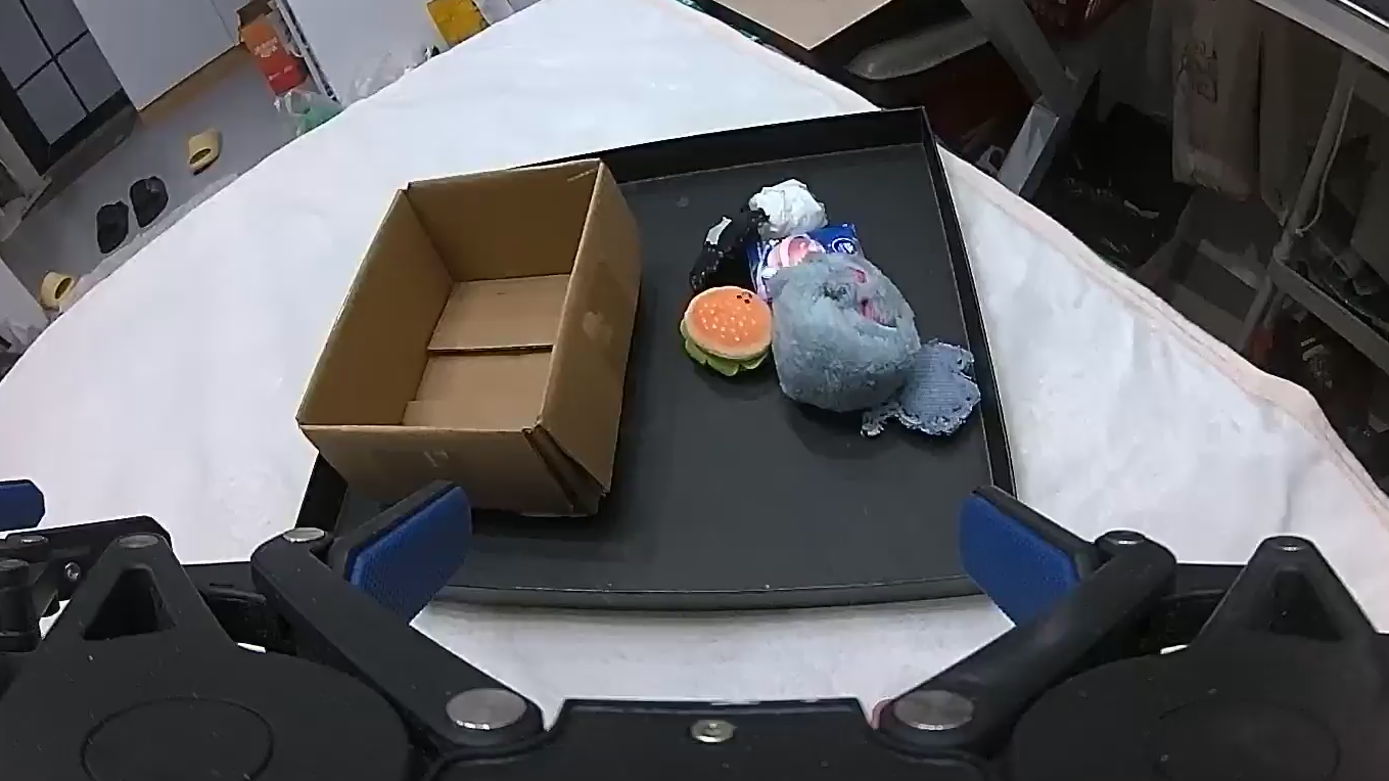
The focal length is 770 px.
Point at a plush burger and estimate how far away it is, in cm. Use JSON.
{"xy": [729, 330], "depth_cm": 42.7}
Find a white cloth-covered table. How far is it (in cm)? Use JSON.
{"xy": [1153, 430], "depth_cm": 35.0}
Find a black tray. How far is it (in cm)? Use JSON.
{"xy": [795, 502], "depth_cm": 38.1}
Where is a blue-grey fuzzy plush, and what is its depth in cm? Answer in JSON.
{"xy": [841, 349], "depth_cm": 36.6}
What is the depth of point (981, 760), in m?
0.055
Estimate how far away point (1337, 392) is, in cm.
64.7
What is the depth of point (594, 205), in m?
0.417
